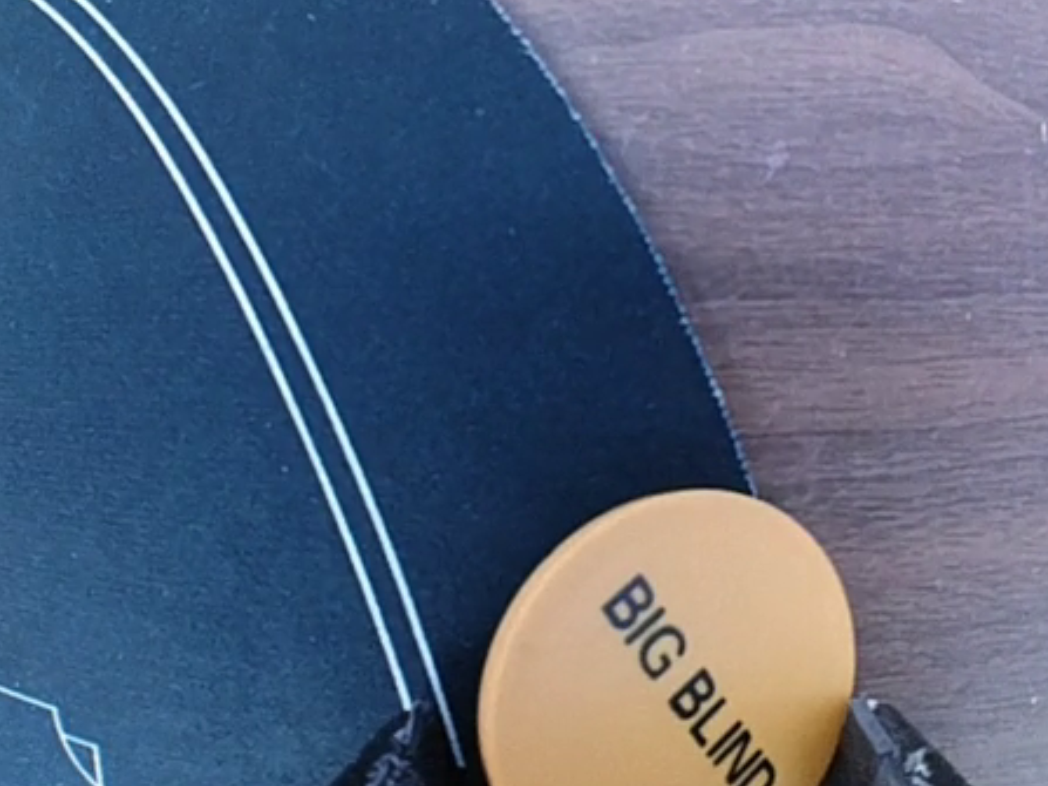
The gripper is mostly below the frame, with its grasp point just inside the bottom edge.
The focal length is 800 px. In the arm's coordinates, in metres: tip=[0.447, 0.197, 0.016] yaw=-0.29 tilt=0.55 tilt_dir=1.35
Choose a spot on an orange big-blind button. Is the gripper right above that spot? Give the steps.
Orange big-blind button: pixel (669, 672)
Spot straight below the gripper: (643, 751)
Offset right in the image ≈ 0.004 m
Offset up in the image ≈ 0.015 m
Image right, in the arm's axes = (cos(yaw), sin(yaw)) = (cos(-0.29), sin(-0.29)) = (0.958, -0.286)
Image up, in the arm's axes = (-sin(yaw), cos(yaw)) = (0.286, 0.958)
Move = offset right * image right + offset up * image up = 0.004 * (0.958, -0.286) + 0.015 * (0.286, 0.958) = (0.008, 0.013) m
Target = tip + move = (0.447, 0.197) + (0.008, 0.013) = (0.455, 0.210) m
Distance to move = sqrt(0.008^2 + 0.013^2) = 0.015 m
Lined up (within 0.02 m)? 0.015 < 0.02, so yes
